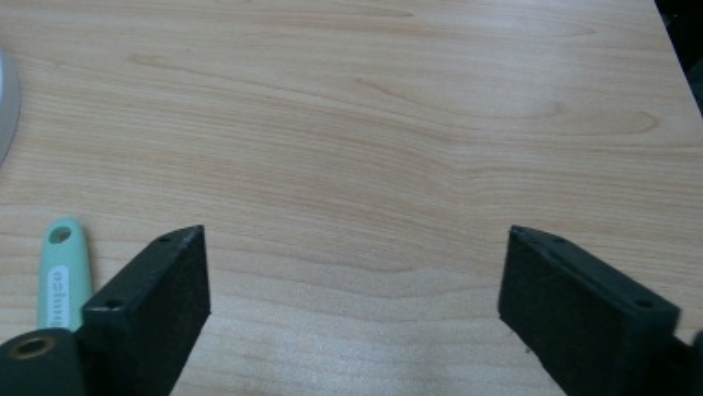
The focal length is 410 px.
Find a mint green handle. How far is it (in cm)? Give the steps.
Pixel: (66, 277)
Opposite edges: (39, 272), (90, 275)
Span in pixels = sqrt((90 - 39)**2 + (275 - 272)**2) = 51 px
Real span ~ 1.7 cm
Distance = focal length * real span / span in pixels = 410 * 1.7 / 51 = 13.7 cm
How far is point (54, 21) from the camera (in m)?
0.221
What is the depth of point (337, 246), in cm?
15.3
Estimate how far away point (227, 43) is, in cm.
21.0
